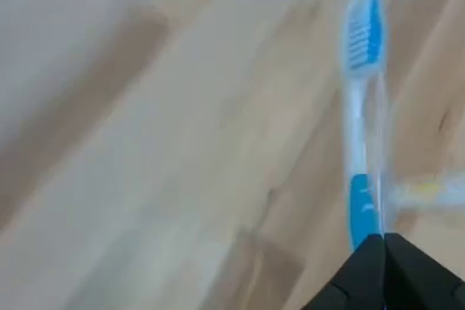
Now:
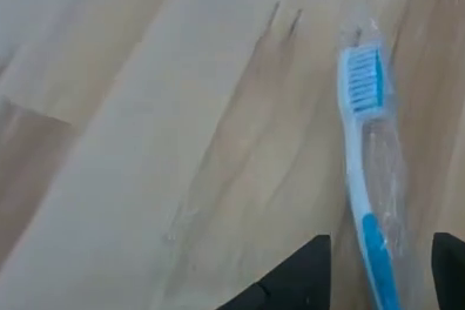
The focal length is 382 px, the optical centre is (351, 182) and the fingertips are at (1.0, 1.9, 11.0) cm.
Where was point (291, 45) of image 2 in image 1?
[314, 13]
